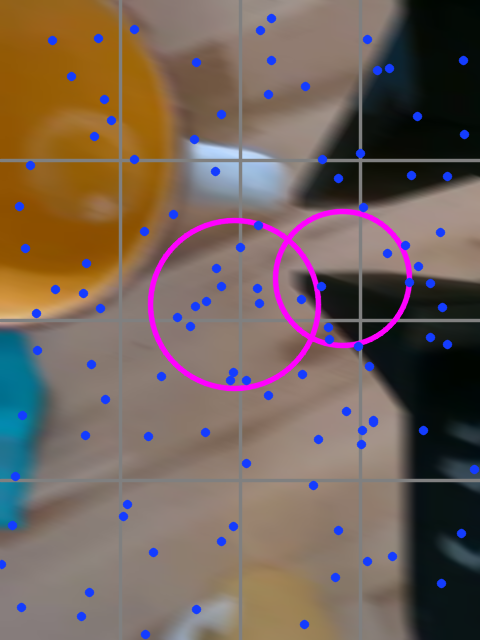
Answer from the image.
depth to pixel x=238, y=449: 9 in
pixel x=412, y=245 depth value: 9 in
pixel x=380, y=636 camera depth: 11 in
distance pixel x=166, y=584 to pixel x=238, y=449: 3 in
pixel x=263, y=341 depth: 9 in
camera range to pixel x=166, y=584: 10 in
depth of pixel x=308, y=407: 9 in
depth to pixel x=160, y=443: 9 in
